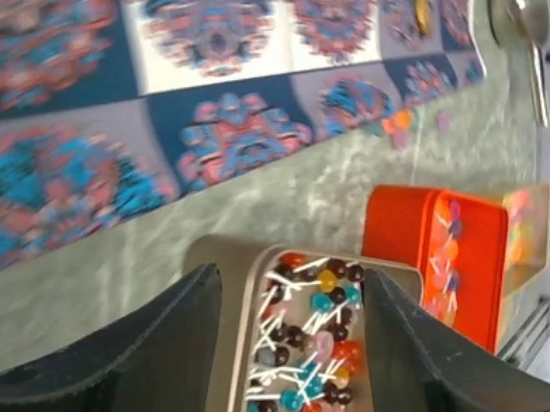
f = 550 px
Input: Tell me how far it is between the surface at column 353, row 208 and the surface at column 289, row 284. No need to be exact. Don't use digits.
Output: ten centimetres
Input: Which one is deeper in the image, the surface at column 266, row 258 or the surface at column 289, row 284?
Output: the surface at column 289, row 284
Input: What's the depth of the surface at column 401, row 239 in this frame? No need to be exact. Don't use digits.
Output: forty-two centimetres
